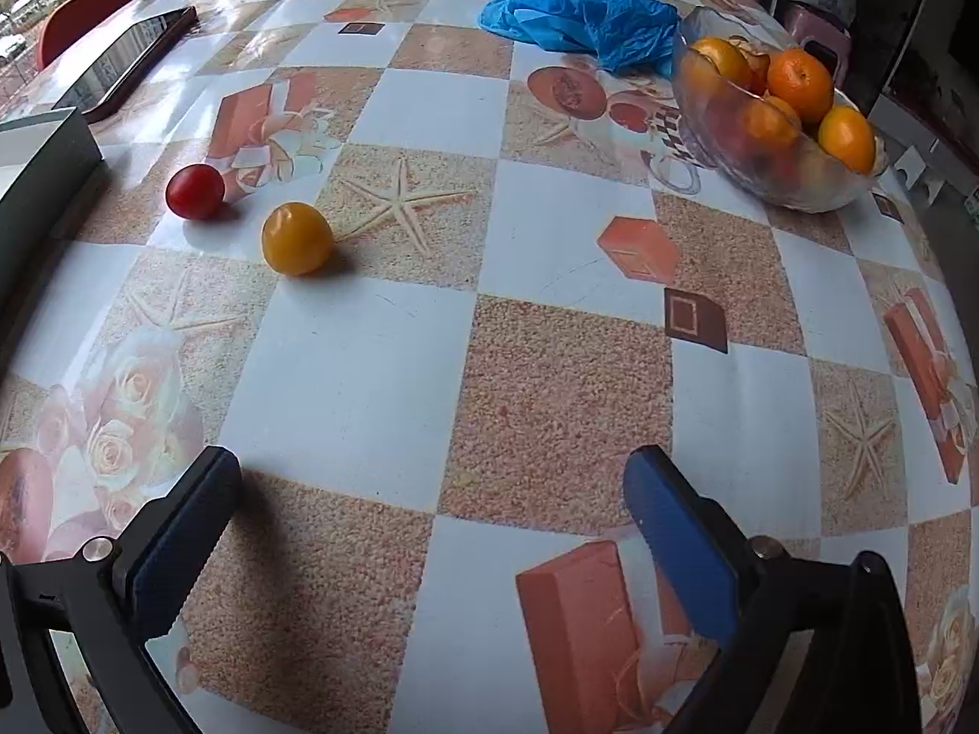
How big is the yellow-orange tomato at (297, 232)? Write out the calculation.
Actual size ≈ 2.3 cm
Edges: (297, 202), (297, 275)
Size in pixels = 275 - 202 = 73 px
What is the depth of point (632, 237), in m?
0.151
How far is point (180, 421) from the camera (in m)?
0.118
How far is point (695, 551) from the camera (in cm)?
6.9
